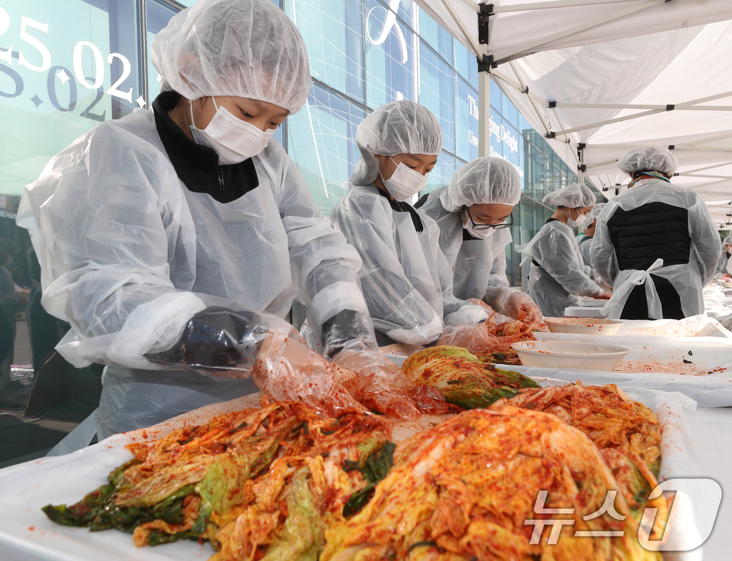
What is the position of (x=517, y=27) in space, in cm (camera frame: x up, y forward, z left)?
(216, 395, -129)

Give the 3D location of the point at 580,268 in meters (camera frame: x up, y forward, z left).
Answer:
(0.13, 5.29, -2.44)

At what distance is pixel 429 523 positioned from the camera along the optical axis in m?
0.60

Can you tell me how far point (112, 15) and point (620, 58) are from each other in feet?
16.6

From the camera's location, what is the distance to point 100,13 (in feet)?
8.75

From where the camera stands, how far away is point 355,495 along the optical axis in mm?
715

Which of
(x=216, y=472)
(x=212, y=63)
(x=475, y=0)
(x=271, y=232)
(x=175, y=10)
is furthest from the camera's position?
(x=475, y=0)

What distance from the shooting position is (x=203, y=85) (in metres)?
1.52

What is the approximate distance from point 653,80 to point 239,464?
6.90m

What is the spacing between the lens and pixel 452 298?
9.94 ft

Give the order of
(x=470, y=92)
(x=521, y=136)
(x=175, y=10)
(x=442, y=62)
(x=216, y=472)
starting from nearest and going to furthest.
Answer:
(x=216, y=472) → (x=175, y=10) → (x=442, y=62) → (x=470, y=92) → (x=521, y=136)

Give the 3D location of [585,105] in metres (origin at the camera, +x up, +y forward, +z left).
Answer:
(2.20, 5.83, -2.76)

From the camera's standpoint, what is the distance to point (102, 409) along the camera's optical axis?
5.06ft

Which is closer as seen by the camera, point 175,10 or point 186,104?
point 186,104

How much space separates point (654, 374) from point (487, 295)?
7.36 ft

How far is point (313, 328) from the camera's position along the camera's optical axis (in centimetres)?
194

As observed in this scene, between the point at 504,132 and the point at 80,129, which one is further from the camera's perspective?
the point at 504,132

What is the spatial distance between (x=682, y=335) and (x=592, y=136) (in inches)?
258

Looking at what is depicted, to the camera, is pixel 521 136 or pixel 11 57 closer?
pixel 11 57

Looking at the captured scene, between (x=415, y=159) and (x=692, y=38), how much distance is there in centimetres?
439

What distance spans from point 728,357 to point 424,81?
6.81m

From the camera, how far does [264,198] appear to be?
177cm

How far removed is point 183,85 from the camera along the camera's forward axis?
60.2 inches
